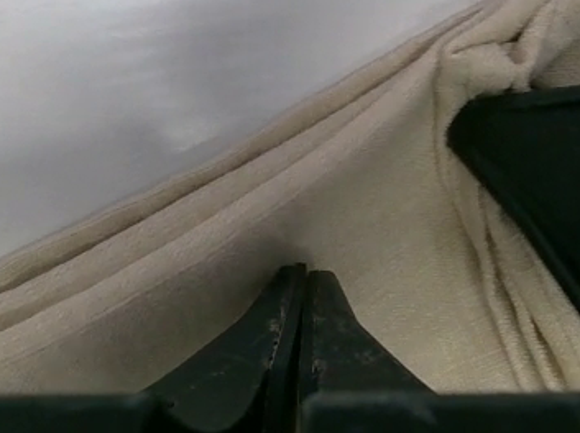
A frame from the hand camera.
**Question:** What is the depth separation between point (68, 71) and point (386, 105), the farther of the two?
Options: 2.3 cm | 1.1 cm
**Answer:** 2.3 cm

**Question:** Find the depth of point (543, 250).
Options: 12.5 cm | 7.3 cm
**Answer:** 12.5 cm

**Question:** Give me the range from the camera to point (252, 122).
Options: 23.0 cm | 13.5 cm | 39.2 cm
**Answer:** 13.5 cm

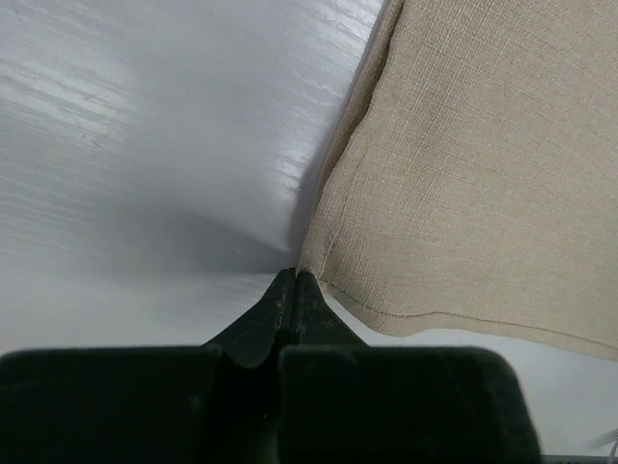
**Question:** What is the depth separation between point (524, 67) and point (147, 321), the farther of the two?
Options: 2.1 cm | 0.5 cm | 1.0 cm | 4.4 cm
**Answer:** 2.1 cm

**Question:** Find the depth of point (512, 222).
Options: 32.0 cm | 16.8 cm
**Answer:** 16.8 cm

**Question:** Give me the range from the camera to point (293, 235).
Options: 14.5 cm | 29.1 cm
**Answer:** 14.5 cm

